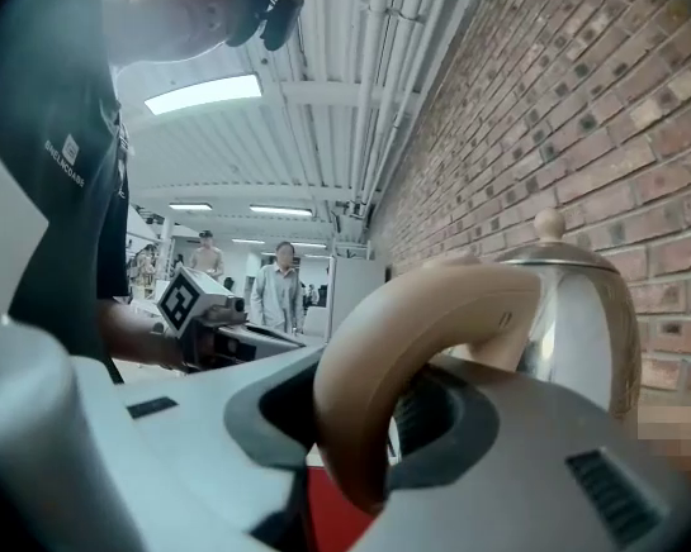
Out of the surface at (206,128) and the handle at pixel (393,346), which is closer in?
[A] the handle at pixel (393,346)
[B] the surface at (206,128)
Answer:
[A] the handle at pixel (393,346)
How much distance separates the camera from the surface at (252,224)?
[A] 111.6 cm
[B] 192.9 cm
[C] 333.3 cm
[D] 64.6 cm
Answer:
[C] 333.3 cm
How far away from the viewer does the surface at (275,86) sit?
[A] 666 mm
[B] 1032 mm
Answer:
[B] 1032 mm
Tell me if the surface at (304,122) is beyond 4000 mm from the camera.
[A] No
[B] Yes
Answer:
[A] No
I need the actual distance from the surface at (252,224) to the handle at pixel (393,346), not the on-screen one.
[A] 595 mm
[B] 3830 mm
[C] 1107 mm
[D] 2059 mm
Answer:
[B] 3830 mm
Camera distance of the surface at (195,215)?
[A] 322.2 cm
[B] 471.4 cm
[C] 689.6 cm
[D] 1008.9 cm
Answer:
[A] 322.2 cm
